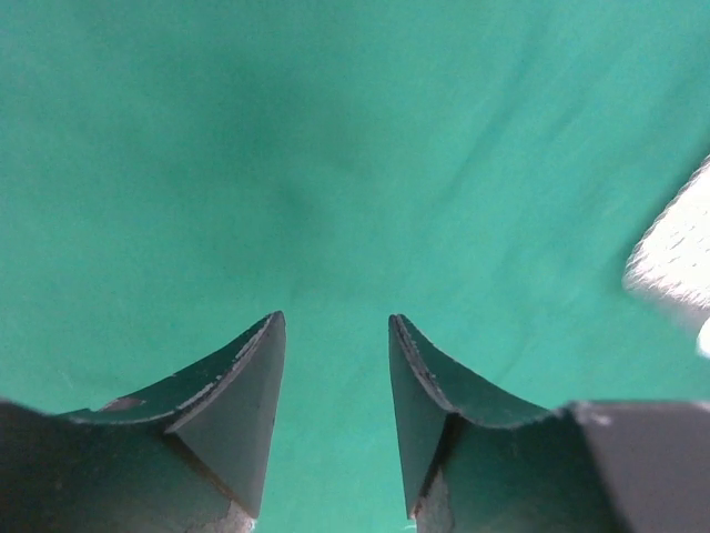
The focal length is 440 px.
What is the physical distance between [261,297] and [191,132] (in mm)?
86

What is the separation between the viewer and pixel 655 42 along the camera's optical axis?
198mm

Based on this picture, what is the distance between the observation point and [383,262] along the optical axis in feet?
0.752

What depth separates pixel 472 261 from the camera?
244mm

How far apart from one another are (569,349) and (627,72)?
7.36 inches

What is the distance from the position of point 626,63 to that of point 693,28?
0.034 meters

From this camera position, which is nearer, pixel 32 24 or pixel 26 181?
pixel 32 24

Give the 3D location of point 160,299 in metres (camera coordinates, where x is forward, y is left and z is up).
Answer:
(0.209, 0.093, -0.013)

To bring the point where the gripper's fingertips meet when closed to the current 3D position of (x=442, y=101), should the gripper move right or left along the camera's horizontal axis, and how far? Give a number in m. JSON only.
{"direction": "right", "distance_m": 0.044}

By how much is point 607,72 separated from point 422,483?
209mm

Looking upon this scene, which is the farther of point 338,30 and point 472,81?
point 472,81

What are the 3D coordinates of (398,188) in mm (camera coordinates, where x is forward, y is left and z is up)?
(208, -22, 40)

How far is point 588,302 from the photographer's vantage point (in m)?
0.288

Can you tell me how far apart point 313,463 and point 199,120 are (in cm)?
24.5

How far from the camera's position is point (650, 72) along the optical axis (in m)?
0.206

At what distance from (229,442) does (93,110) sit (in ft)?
0.463

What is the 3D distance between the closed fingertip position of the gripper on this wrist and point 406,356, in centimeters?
5.2

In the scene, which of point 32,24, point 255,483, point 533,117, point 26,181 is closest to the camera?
point 255,483

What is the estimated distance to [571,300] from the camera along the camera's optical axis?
282mm

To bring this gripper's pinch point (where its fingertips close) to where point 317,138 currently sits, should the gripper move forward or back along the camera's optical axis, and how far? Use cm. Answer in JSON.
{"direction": "forward", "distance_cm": 3.6}

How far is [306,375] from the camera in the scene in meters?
0.261

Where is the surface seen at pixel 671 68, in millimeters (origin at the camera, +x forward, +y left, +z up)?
(208, -154, 98)

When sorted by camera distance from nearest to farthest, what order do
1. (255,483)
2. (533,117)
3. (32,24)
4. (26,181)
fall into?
1. (255,483)
2. (32,24)
3. (26,181)
4. (533,117)

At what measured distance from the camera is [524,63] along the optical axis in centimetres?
18.9

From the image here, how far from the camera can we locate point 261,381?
0.107 m

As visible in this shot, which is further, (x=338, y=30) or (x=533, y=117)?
(x=533, y=117)

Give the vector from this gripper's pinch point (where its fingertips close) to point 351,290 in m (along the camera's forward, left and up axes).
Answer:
(0.085, -0.004, 0.007)
